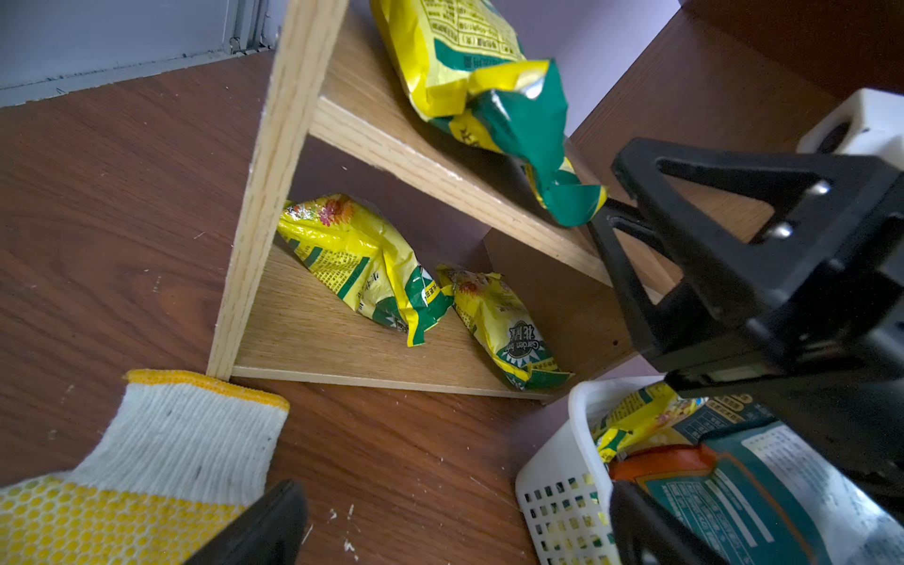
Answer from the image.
Operator: what sideways move puts the gripper in line with the yellow-dotted glove at x=147, y=455? (Unit: inches) Leave out the unit. Count right as positive.
Robot: -5.6
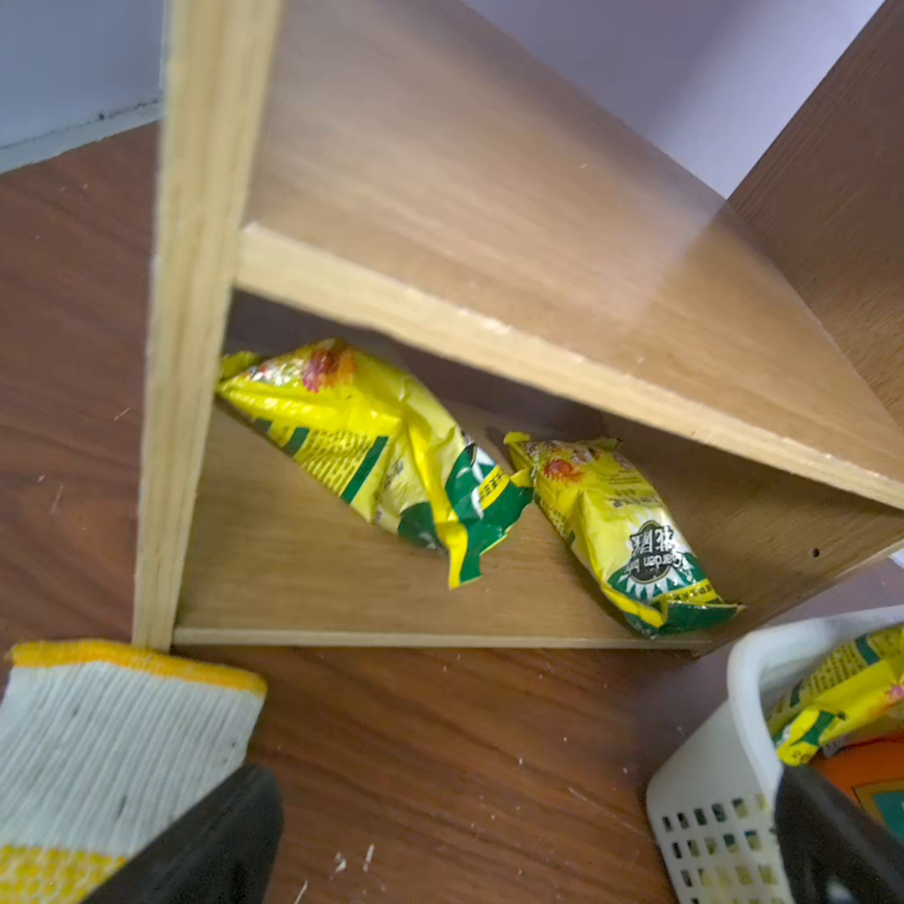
Operator: what sideways move puts the gripper in line with the crumpled yellow-and-green plastic fertilizer bag at x=372, y=455? (Unit: inches) Leave out the unit. Count right as positive.
Robot: -2.6
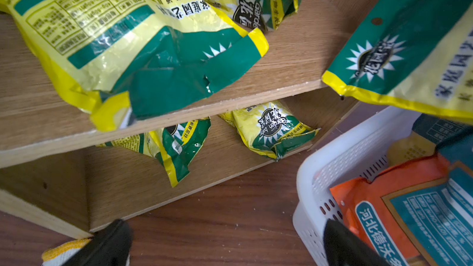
Operator: what sideways move puts the gripper in line with the bottom-tier bags at x=271, y=132? (Unit: inches) Leave out the unit. Use signs: + is right.
Robot: 2.5
